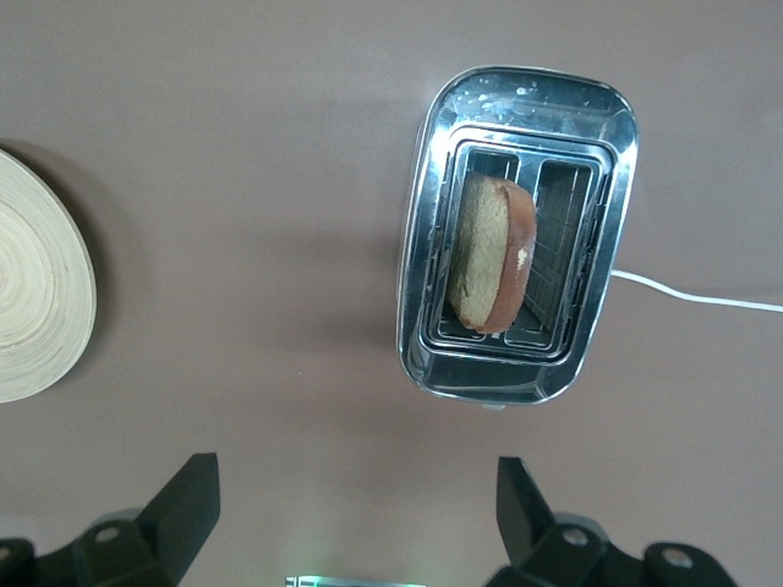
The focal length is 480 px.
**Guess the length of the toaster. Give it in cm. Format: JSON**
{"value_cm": 24.8}

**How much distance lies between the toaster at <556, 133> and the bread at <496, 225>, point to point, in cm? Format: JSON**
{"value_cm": 7.9}

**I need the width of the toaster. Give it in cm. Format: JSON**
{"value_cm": 15.5}

